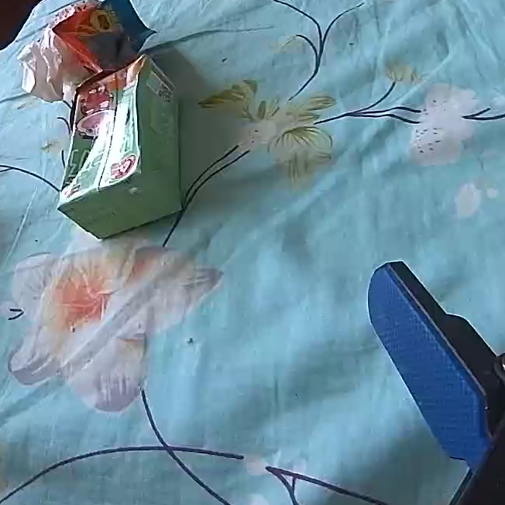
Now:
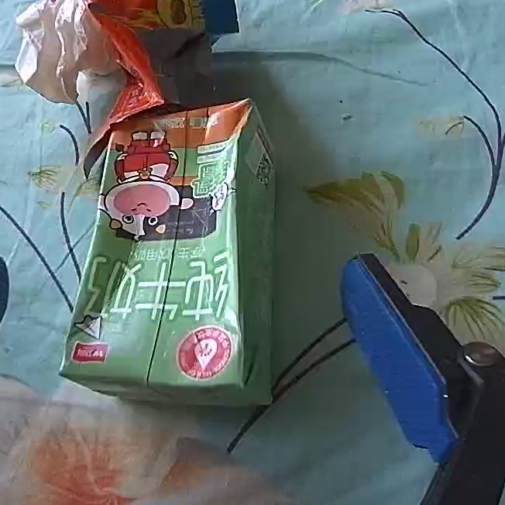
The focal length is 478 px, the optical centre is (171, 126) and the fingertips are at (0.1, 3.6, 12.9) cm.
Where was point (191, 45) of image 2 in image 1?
[120, 43]
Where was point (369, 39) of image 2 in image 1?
[239, 12]
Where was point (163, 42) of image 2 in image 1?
[104, 45]
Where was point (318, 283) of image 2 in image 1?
[206, 145]
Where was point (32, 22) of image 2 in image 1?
[26, 55]
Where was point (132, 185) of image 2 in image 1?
[91, 115]
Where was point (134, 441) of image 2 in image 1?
[111, 260]
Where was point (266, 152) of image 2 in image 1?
[165, 84]
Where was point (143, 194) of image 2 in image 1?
[97, 118]
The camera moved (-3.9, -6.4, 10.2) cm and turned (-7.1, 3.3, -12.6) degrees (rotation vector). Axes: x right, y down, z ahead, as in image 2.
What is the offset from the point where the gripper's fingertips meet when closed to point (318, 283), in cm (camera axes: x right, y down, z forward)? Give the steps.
Match in image 1: (206, 145)
Lens distortion: large, but it has little effect on this depth
Without the rotation = (206, 145) rotated by (7.1, -3.3, 12.6) degrees = (180, 90)
Disparity in y = 90 − 283 = -193 px
Pixels from centre = 90 − 126 = -36 px
Depth = (focal length × move down − pixels from centre × move ahead) / disparity = (478 × (-6.4) − (-36) × 10.2) / (-193) = (-3059.2 − (-367.2)) / (-193) = -2692 / (-193) = 13.9 cm
Right of the camera ≈ 4.6 cm
Down from the camera ≈ 4.9 cm
From the fingertips = (right, down, depth) − fingertips = (4.6, 4.9, 13.9) − (0.1, 3.6, 12.9) = (4.5, 1.3, 1.0) cm
Between the fingers? maybe
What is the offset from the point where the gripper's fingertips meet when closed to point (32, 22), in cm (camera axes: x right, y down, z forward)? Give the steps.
Match in image 1: (26, 55)
Lens distortion: small
Without the rotation = (26, 55) rotated by (7.1, -3.3, 12.6) degrees = (17, -43)
Disparity in y = -43 − 22 = -65 px
Pixels from centre = -43 − 126 = -169 px
Depth = (focal length × move down − pixels from centre × move ahead) / disparity = (478 × (-6.4) − (-169) × 10.2) / (-65) = (-3059.2 − (-1723.8)) / (-65) = -1335.4 / (-65) = 20.5 cm
Right of the camera ≈ -6.3 cm
Down from the camera ≈ -4.7 cm
From the fingertips = (right, down, depth) − fingertips = (-6.3, -4.7, 20.5) − (0.1, 3.6, 12.9) = (-6.4, -8.3, 7.6) cm
Between the fingers? no
